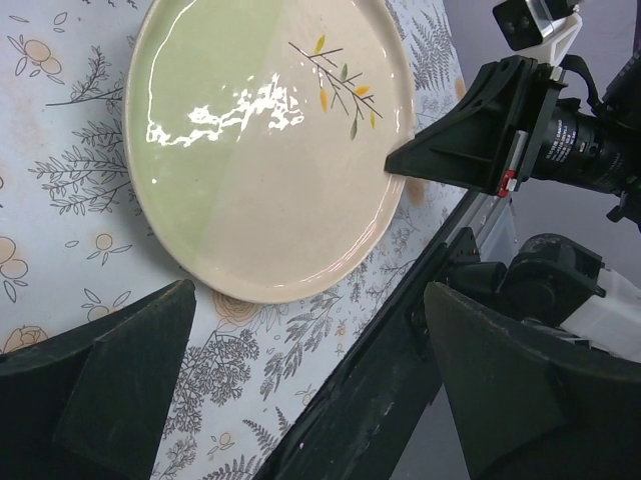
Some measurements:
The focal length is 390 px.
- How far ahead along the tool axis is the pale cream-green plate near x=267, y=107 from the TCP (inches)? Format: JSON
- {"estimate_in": 4.9}
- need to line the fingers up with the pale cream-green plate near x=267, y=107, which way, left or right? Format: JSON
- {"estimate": "left"}
